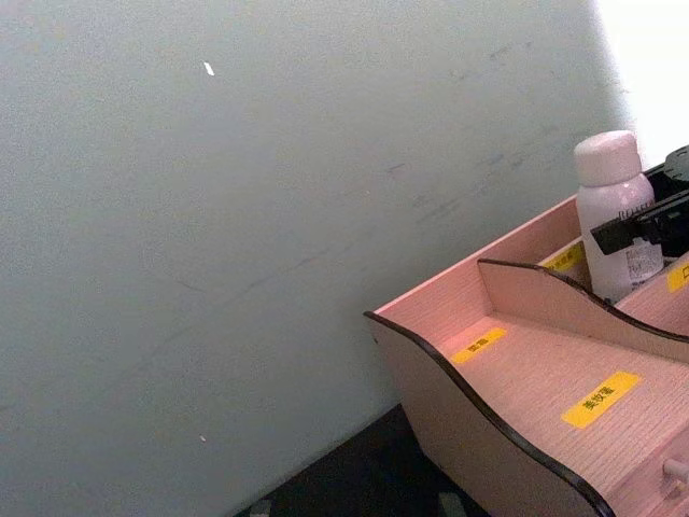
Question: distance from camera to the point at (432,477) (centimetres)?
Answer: 36.2 cm

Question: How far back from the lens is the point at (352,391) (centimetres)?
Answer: 43.8 cm

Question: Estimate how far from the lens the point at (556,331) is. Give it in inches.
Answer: 12.8 in

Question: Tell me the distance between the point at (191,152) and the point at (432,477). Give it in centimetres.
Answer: 34.0 cm

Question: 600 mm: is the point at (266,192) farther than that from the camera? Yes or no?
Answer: no

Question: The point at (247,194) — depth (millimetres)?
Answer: 364 mm

